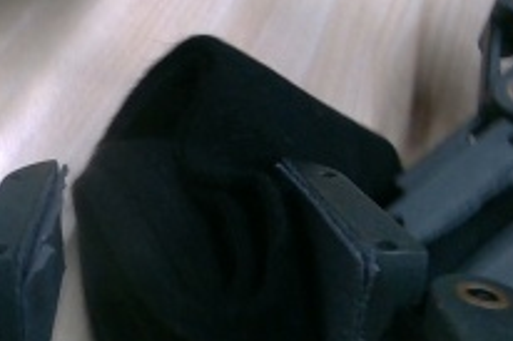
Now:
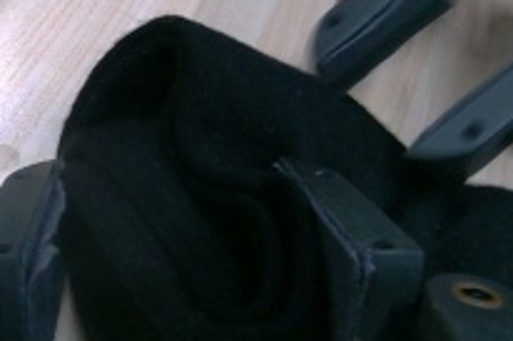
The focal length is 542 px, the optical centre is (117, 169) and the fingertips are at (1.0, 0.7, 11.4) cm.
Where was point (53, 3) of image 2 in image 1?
[103, 57]
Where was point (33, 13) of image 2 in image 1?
[85, 67]
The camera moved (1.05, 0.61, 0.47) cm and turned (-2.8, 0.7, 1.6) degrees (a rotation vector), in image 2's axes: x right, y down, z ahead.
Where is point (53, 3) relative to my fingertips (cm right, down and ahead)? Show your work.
In image 1: (103, 57)
Lens distortion: small
Corrected for the turn = (103, 57) rotated by (2.8, -0.7, -1.6) degrees = (93, 30)
Disparity in x = 93 − 53 = 40 px
Pixels from centre = 93 − 117 = -24 px
Depth = (focal length × move right − pixels from centre × move ahead) / disparity = (542 × 1.05 − (-24) × 0.47) / 40 = (569.1 − (-11.28)) / 40 = 580.38 / 40 = 14.5 cm
Right of the camera = (x − centre x) × depth / focal length = (53 − 117) × 14.5 / 542 = -1.7 cm
Down from the camera = (y − centre y) × depth / focal length = (3 − 169) × 14.5 / 542 = -4.4 cm
Offset = (right, down, depth) − fingertips = (-1.7, -4.4, 14.5) − (1.0, 0.7, 11.4) = (-2.7, -5.1, 3.1) cm
Is that point where the fingertips would close? no
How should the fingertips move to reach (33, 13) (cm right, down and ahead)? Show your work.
In image 1: (85, 67)
Lens distortion: small
Corrected for the turn = (85, 67) rotated by (2.8, -0.7, -1.6) degrees = (75, 40)
Disparity in x = 75 − 33 = 42 px
Pixels from centre = 75 − 117 = -42 px
Depth = (focal length × move right − pixels from centre × move ahead) / disparity = (542 × 1.05 − (-42) × 0.47) / 42 = (569.1 − (-19.74)) / 42 = 588.84 / 42 = 14.0 cm
Right of the camera = (x − centre x) × depth / focal length = (33 − 117) × 14.0 / 542 = -2.2 cm
Down from the camera = (y − centre y) × depth / focal length = (13 − 169) × 14.0 / 542 = -4.0 cm
Offset = (right, down, depth) − fingertips = (-2.2, -4.0, 14.0) − (1.0, 0.7, 11.4) = (-3.2, -4.7, 2.6) cm
Is that point where the fingertips would close? no
